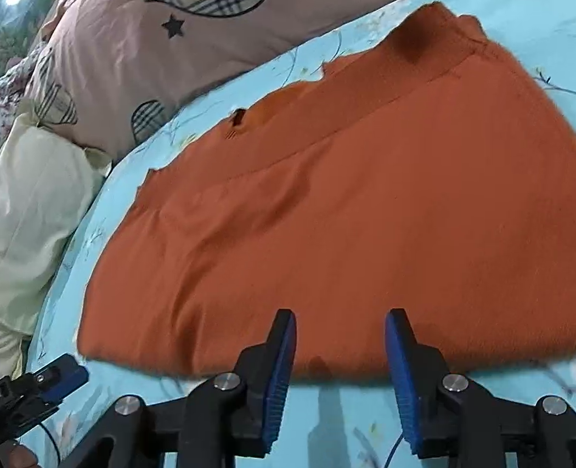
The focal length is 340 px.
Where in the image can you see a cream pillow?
(19, 222)

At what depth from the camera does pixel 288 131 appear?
0.308 meters

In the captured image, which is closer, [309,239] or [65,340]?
[309,239]

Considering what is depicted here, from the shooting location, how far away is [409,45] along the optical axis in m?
0.232

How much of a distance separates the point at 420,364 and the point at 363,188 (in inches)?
5.32

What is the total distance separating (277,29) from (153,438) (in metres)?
0.501

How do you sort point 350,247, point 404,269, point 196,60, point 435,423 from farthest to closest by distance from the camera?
point 196,60
point 350,247
point 404,269
point 435,423

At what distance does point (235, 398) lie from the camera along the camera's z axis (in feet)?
0.252

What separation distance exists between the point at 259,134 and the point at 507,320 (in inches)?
11.58

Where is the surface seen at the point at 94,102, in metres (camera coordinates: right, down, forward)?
(-0.413, -0.267, 0.586)

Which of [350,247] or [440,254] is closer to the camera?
[440,254]

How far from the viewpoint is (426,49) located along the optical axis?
22.5 centimetres

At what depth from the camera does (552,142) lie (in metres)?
0.128

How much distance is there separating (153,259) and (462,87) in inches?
11.58

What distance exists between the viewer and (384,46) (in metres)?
0.250

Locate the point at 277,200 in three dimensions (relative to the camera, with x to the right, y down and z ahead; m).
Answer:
(-0.008, -0.025, 0.253)

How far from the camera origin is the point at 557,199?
11.4 cm

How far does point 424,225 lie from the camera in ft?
0.514
